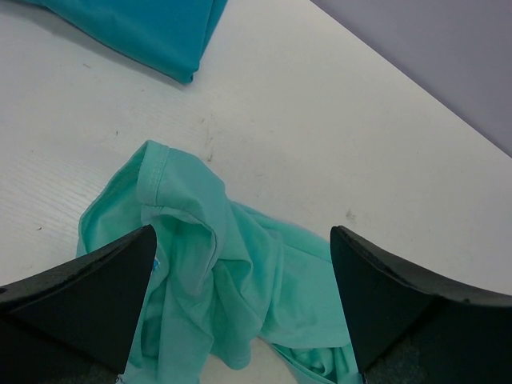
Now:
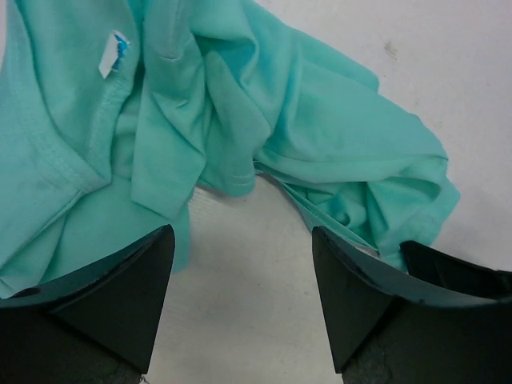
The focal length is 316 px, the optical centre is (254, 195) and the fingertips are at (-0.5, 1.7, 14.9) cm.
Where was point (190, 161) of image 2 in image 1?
[202, 343]
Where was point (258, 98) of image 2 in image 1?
[253, 302]
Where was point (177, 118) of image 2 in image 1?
[193, 314]
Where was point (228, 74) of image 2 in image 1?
[231, 282]
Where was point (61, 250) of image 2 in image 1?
out of view
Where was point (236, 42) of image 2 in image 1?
[237, 260]
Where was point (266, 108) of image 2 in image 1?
[259, 309]
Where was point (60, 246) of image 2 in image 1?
out of view
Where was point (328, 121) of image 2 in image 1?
[304, 299]
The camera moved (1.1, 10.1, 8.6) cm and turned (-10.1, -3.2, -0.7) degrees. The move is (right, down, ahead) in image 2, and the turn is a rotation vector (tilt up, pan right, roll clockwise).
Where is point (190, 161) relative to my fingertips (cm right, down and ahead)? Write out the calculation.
In image 1: (202, 343)
Lens distortion: small
With the camera's turn undone = (202, 343) rotated by (10.1, 3.2, 0.7) degrees = (221, 278)
Disparity in y = 278 − 161 = 117 px
Pixels from centre = 278 − 195 = 83 px
Depth = (focal length × move down − pixels from centre × move ahead) ÷ disparity = (316 × 10.1 − 83 × 8.6) ÷ 117 = (3191.6 − 713.8) ÷ 117 = 2477.8 ÷ 117 = 21.2 cm
Right of the camera = (x − centre x) × depth ÷ focal length = (190 − 254) × 21.2 ÷ 316 = -4.3 cm
Down from the camera = (y − centre y) × depth ÷ focal length = (161 − 195) × 21.2 ÷ 316 = -2.3 cm
Offset = (right, down, depth) − fingertips = (-4.3, -2.3, 21.2) − (-0.5, 1.7, 14.9) = (-3.8, -4.0, 6.3) cm
Between the fingers? no
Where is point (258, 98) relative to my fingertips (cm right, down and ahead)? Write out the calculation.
In image 1: (253, 302)
Lens distortion: small
With the camera's turn undone = (253, 302) rotated by (10.1, 3.2, 0.7) degrees = (269, 243)
Disparity in y = 243 − 98 = 145 px
Pixels from centre = 243 − 195 = 48 px
Depth = (focal length × move down − pixels from centre × move ahead) ÷ disparity = (316 × 10.1 − 48 × 8.6) ÷ 145 = (3191.6 − 412.8) ÷ 145 = 2778.8 ÷ 145 = 19.2 cm
Right of the camera = (x − centre x) × depth ÷ focal length = (258 − 254) × 19.2 ÷ 316 = 0.2 cm
Down from the camera = (y − centre y) × depth ÷ focal length = (98 − 195) × 19.2 ÷ 316 = -5.9 cm
Offset = (right, down, depth) − fingertips = (0.2, -5.9, 19.2) − (-0.5, 1.7, 14.9) = (0.7, -7.6, 4.3) cm
Between the fingers? no
